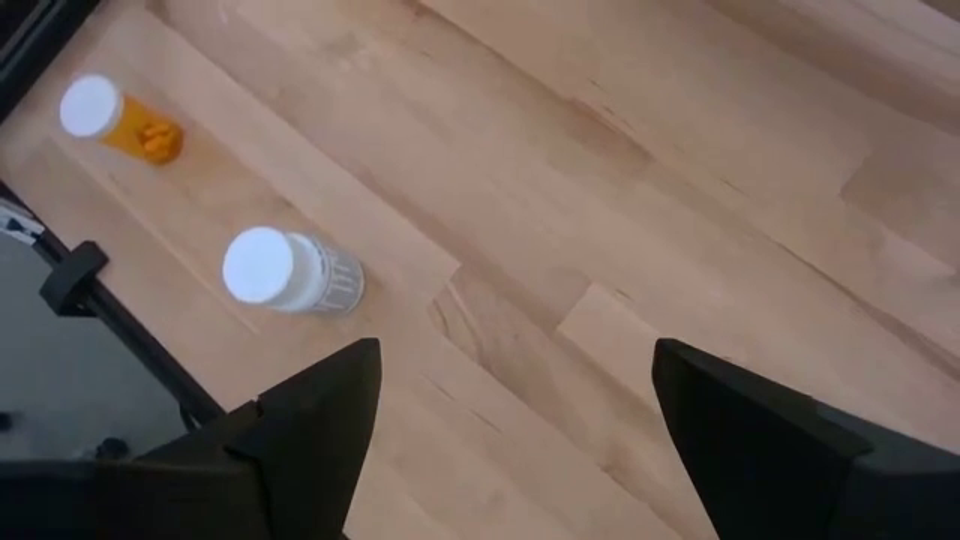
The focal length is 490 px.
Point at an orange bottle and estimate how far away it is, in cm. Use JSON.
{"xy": [105, 117], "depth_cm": 33.5}
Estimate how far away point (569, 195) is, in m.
0.337
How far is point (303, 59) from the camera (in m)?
0.390
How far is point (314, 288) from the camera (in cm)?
28.7
